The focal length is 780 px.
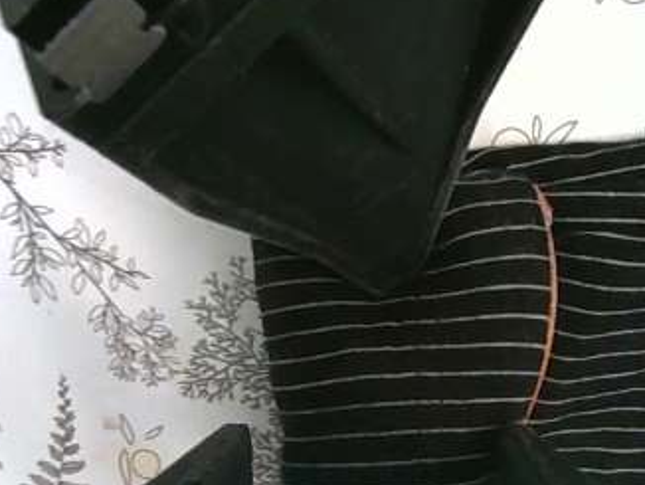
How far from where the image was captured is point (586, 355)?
0.515 feet

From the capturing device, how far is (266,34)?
0.08 metres

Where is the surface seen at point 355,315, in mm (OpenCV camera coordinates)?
(6, 14, 146)

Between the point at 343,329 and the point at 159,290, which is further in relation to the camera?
the point at 159,290

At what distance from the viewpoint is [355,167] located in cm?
11.7

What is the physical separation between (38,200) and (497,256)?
0.10m

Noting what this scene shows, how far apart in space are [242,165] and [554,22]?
0.09 m

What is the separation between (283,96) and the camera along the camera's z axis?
0.10 metres

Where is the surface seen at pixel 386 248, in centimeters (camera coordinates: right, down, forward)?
(1.1, 0.1, 13.5)

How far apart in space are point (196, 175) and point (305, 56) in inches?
0.74

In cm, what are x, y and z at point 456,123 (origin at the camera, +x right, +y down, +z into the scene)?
(2.1, -1.8, 12.2)

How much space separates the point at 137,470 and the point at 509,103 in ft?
0.39

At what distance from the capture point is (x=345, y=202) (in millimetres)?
121

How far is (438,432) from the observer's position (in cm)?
13.8

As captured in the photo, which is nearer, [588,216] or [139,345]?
[588,216]

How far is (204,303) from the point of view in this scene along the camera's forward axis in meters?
0.18

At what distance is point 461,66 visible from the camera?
0.374 ft

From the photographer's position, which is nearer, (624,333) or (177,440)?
(624,333)

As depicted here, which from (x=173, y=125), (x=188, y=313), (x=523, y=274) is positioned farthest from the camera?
(x=188, y=313)

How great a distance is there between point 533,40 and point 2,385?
0.469ft

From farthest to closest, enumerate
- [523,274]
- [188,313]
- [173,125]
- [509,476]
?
1. [188,313]
2. [523,274]
3. [509,476]
4. [173,125]

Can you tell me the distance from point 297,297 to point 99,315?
5.7cm

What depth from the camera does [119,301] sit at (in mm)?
181
